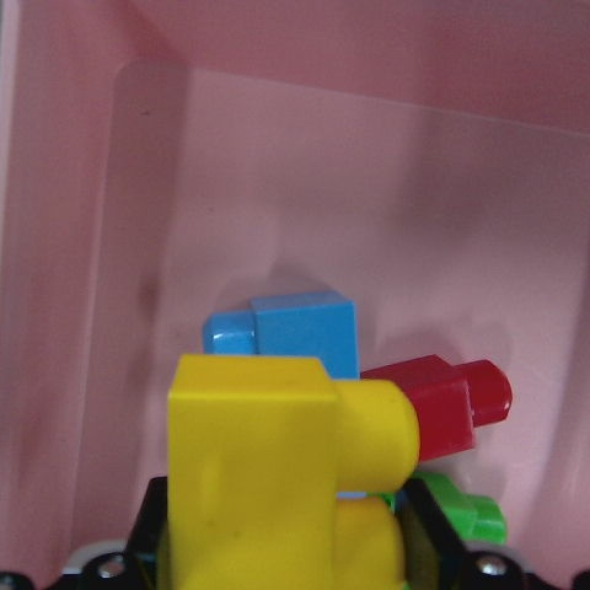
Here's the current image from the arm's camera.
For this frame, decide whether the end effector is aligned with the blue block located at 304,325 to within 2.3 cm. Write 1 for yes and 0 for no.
0

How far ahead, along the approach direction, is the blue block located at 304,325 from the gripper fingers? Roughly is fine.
6 cm

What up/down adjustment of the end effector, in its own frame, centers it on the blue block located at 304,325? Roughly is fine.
up by 4 cm

